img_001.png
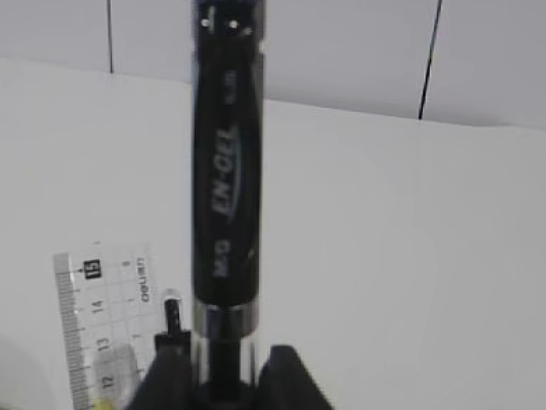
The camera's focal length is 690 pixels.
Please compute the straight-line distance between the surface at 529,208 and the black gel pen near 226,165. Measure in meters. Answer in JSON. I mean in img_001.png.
{"estimate_m": 0.532}
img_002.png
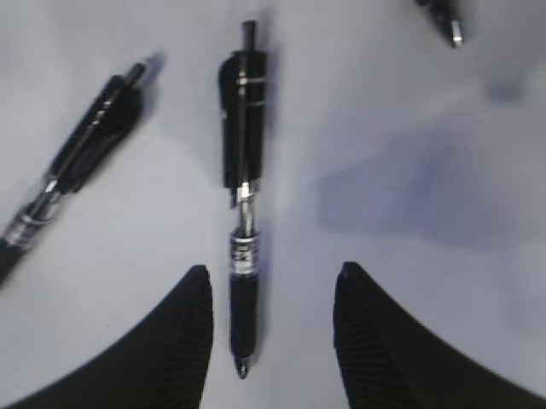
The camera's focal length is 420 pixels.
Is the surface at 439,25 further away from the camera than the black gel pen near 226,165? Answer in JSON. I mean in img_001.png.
{"estimate": true}
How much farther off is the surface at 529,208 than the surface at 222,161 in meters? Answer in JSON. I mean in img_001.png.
{"estimate_m": 0.486}
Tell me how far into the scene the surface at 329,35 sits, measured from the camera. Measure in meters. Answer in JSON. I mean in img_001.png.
{"estimate_m": 0.816}
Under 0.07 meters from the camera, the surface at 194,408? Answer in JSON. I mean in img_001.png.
{"estimate": false}
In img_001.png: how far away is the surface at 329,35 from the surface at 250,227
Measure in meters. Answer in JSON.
{"estimate_m": 0.745}
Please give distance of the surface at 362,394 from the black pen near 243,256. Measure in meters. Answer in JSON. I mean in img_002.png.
{"estimate_m": 0.077}
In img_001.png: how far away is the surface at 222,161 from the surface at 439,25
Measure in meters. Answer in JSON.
{"estimate_m": 0.727}
